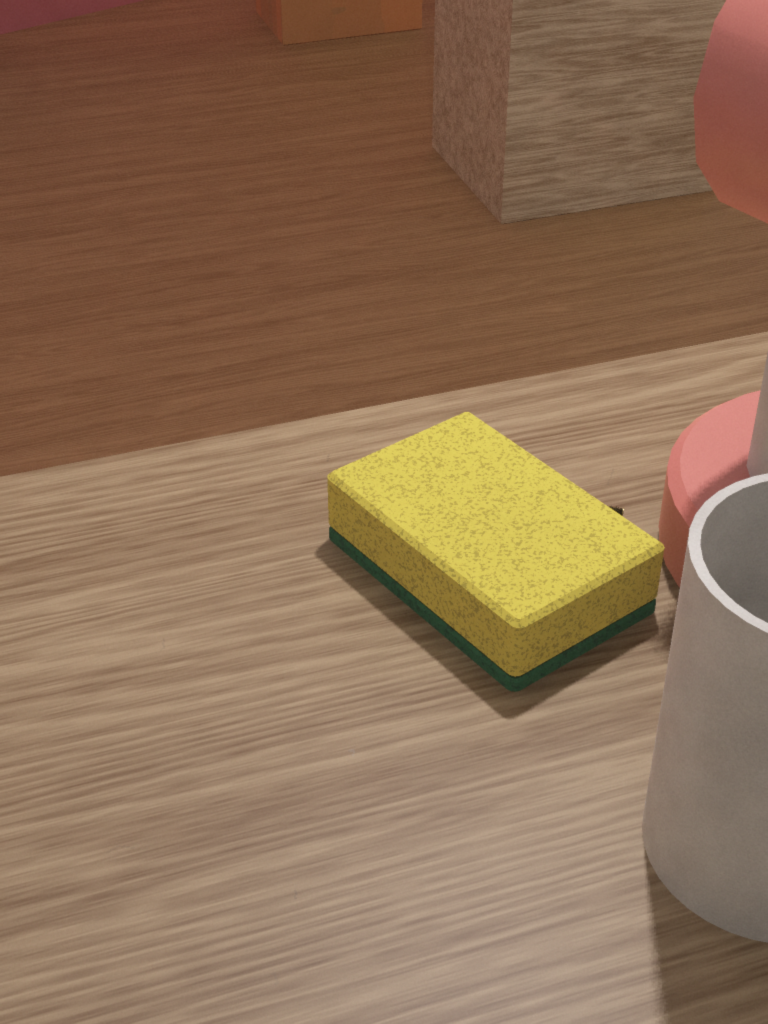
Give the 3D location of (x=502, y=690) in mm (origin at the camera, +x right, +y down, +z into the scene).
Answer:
(39, 58, 476)

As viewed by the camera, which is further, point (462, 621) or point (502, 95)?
point (502, 95)

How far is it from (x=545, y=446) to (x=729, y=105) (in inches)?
7.37

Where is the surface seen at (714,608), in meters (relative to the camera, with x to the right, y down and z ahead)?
(0.079, 0.023, 0.350)

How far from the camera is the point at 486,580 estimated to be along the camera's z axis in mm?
472

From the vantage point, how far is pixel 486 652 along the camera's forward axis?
1.562 feet

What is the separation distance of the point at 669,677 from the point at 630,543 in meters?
0.105

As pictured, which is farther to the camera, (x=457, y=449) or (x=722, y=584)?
(x=457, y=449)

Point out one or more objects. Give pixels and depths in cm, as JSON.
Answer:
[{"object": "sponge", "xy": [494, 548], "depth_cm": 48.5}]

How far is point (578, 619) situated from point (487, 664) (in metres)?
0.033

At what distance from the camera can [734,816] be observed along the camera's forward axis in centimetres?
37.6

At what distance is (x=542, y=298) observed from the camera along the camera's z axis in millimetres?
2282

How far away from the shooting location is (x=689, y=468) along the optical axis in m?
0.514

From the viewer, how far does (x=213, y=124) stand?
282.1cm

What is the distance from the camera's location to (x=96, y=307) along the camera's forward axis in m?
2.261

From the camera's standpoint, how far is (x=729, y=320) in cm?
222.8

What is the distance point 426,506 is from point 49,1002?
0.205 m

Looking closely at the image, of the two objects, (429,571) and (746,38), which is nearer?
(746,38)
